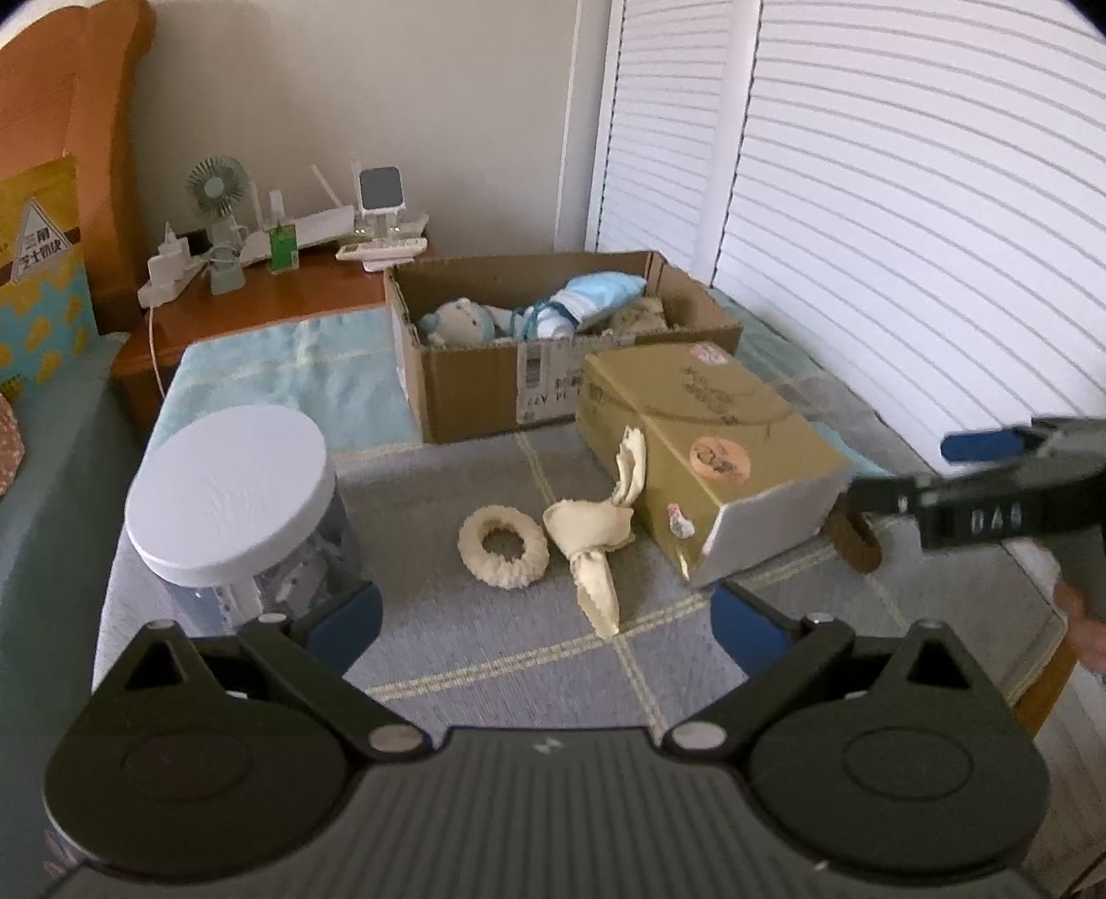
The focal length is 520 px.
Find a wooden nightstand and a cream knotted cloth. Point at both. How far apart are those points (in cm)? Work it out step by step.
Wooden nightstand: at (276, 290), depth ≈ 62.2 cm
Cream knotted cloth: at (598, 540), depth ≈ 23.9 cm
Gap in the image plane ≈ 49.0 cm
Depth gap = 62.2 - 23.9 = 38.3 cm
Total distance = sqrt(gap in the image plane^2 + depth gap^2) = sqrt(49.0^2 + 38.3^2) = 62.2 cm
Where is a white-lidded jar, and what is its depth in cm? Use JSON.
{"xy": [236, 498], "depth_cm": 17.4}
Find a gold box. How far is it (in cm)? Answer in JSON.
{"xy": [711, 449], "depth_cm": 22.8}
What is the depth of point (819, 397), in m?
0.377
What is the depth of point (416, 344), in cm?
26.2
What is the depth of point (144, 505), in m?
0.165
